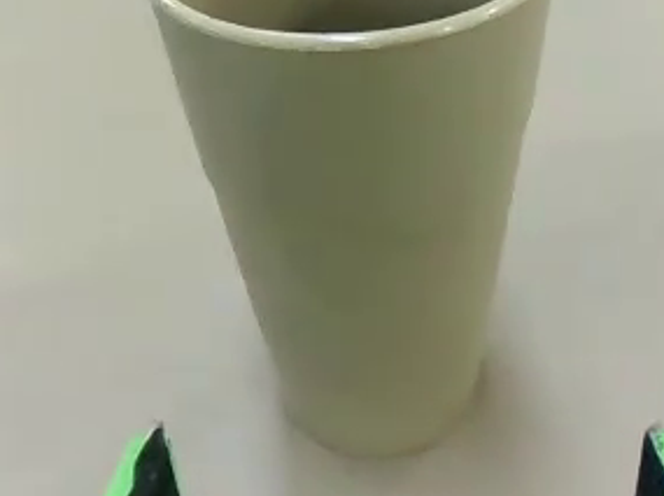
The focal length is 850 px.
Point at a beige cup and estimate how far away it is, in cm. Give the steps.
Position in the image: (373, 238)
Edge pixels: (194, 131), (514, 177)
Apparent span = √((514 - 194)² + (177 - 131)²) = 323 px
Physical span ≈ 7.3 cm
Distance = focal length × physical span / apparent span = 850 × 7.3 / 323 = 19.2 cm
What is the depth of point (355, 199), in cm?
17.3
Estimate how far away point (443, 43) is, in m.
0.15
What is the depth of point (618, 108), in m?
0.38
